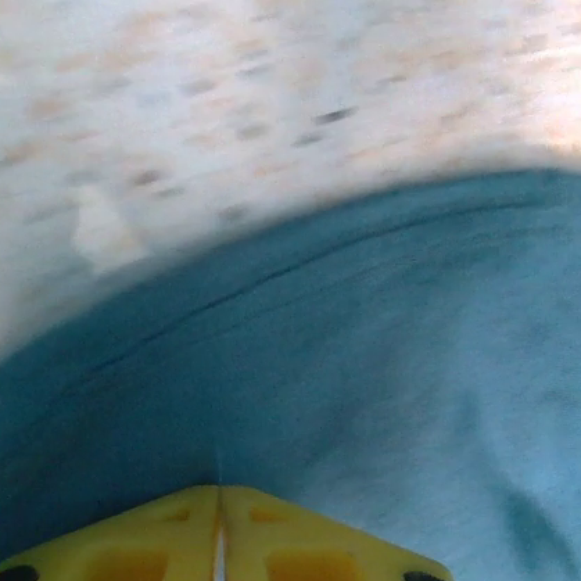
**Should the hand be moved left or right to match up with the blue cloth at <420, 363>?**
right

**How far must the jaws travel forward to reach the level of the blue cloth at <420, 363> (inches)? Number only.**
0.9

